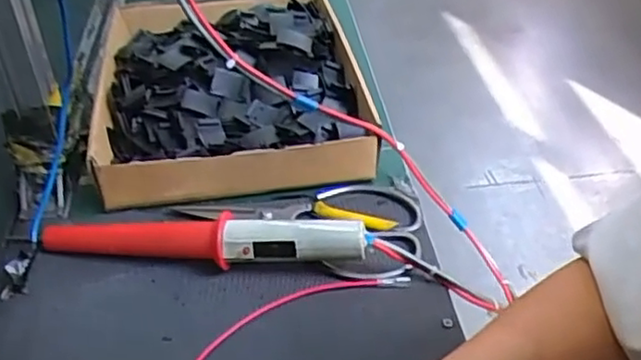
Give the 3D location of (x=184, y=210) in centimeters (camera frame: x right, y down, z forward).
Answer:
(-11.5, 2.6, 56.5)

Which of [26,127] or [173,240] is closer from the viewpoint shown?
[173,240]

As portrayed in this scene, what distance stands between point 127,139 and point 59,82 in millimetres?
75

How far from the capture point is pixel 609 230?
0.356 m

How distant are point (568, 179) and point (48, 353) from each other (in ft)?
5.083

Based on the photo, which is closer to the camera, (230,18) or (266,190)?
(266,190)

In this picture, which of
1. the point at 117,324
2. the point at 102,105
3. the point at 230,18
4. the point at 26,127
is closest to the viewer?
the point at 117,324

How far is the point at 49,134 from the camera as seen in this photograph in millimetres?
565

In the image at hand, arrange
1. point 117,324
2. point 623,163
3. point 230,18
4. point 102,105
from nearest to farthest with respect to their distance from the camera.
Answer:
point 117,324, point 102,105, point 230,18, point 623,163

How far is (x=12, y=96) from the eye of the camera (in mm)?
543

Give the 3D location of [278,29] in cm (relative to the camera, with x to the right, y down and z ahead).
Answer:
(-4.3, -15.6, 69.2)

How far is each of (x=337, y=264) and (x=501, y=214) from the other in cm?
122.7

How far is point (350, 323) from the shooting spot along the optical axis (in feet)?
1.569

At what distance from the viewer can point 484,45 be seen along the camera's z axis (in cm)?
232.5

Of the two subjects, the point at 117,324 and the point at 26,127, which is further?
the point at 26,127

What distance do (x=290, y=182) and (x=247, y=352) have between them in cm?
17.1

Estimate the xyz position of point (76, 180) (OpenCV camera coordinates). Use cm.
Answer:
(-22.2, 0.1, 60.6)

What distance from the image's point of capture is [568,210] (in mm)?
1689

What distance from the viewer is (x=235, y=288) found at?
1.662 feet

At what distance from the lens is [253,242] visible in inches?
19.39

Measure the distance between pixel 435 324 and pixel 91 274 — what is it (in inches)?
10.45

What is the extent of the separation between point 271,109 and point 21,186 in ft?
0.769

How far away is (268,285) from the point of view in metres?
0.506
